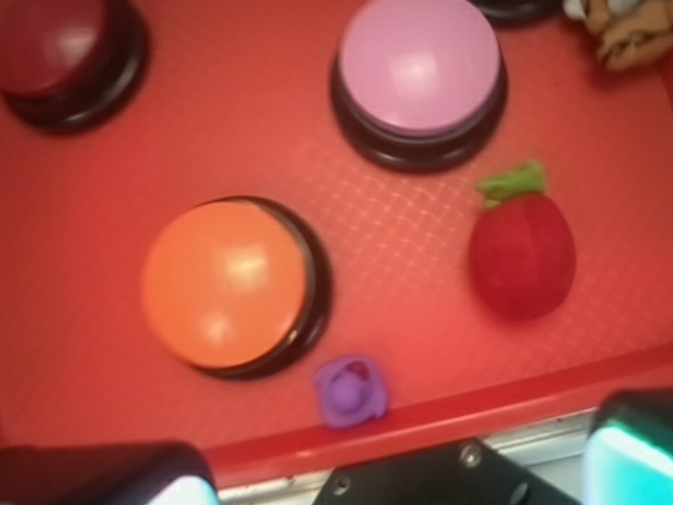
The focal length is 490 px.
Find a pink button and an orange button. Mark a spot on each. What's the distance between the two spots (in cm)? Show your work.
Pink button: at (419, 60), depth ~ 22.0 cm
Orange button: at (227, 268), depth ~ 21.1 cm
Gap in the image plane ~ 12.6 cm
Depth gap = 22.0 - 21.1 = 0.9 cm
Straight-line distance = sqrt(gap in the image plane**2 + depth gap**2) = sqrt(12.6**2 + 0.9**2) = 12.6 cm
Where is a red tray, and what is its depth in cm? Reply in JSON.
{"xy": [246, 11], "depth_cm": 25.9}
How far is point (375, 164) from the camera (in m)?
0.25
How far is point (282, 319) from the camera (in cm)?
21.2
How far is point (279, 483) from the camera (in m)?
0.24
